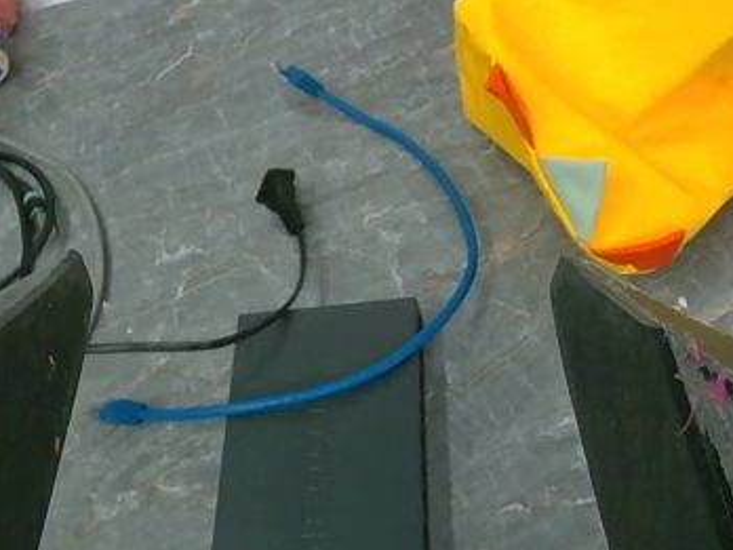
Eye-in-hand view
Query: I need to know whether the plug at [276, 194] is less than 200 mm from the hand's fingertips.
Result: No
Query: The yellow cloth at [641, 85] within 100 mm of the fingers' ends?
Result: No
